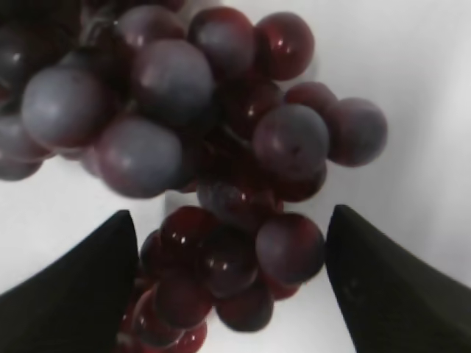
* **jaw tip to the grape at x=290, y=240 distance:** 46 millimetres
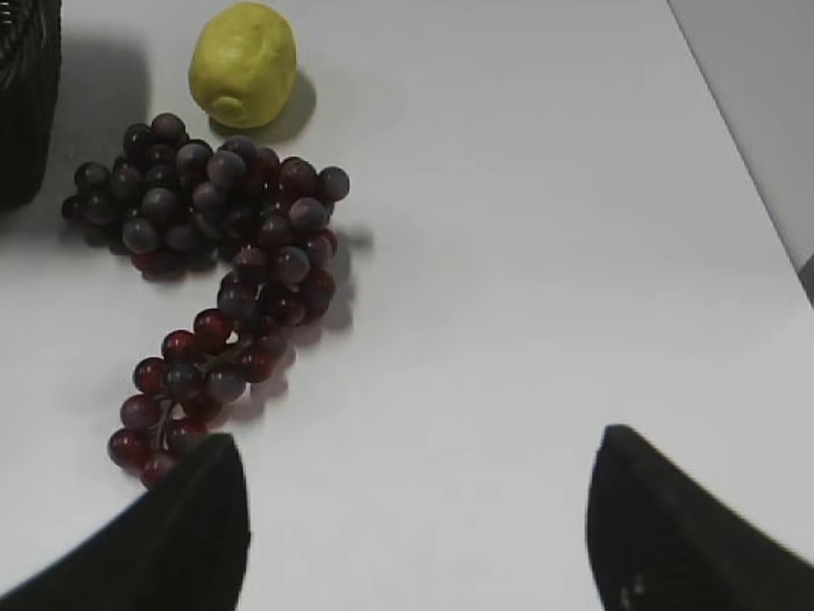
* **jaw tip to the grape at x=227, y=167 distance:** 344 millimetres
